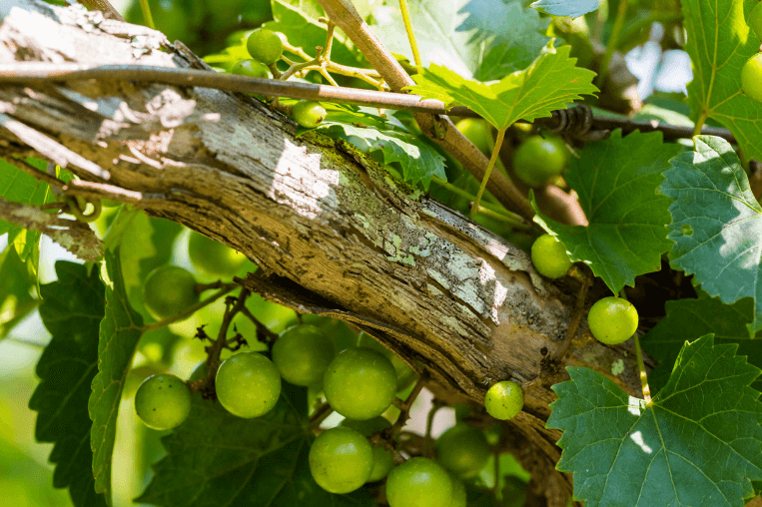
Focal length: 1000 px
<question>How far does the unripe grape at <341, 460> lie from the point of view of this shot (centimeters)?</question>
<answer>26.6 centimeters</answer>
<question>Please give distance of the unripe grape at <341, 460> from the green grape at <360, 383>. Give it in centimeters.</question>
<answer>2.4 centimeters</answer>
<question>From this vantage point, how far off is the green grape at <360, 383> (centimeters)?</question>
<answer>25.7 centimeters</answer>
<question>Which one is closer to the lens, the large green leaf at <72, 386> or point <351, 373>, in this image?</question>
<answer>point <351, 373></answer>
